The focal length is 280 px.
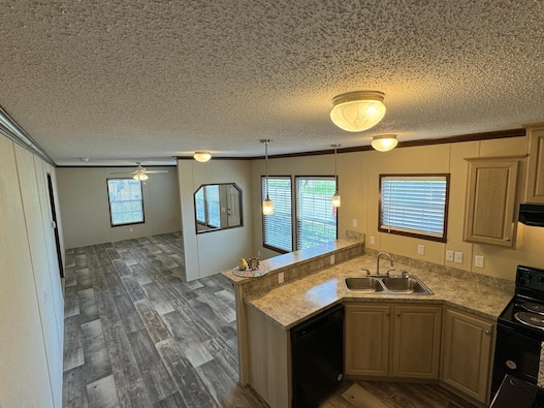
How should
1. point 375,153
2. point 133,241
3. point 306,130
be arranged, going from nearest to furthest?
point 306,130 → point 375,153 → point 133,241

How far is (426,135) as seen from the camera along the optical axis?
9.30ft

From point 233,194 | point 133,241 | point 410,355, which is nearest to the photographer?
point 410,355

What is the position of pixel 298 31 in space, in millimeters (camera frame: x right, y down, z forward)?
(69, -433, 694)

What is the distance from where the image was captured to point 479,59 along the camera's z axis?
870mm

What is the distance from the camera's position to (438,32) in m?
0.70

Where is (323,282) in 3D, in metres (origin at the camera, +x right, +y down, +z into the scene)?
(0.59, 0.88, 3.08)

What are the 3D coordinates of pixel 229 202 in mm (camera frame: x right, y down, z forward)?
(-991, -23, 6597)

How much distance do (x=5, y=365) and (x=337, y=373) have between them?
8.39 feet

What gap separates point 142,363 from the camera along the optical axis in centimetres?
325

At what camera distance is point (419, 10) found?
602mm

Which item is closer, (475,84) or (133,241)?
(475,84)

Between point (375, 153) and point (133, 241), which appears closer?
point (375, 153)

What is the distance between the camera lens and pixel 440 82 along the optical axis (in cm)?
109

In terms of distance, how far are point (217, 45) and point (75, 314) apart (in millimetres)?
5211

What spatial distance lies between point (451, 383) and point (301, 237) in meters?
3.05

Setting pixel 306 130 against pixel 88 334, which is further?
pixel 88 334

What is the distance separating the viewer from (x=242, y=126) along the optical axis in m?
2.07

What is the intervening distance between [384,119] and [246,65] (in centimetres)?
129

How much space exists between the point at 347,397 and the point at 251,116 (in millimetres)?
2724

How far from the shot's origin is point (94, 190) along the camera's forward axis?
8590 millimetres

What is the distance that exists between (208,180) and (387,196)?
3458mm

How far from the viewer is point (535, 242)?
2461 mm
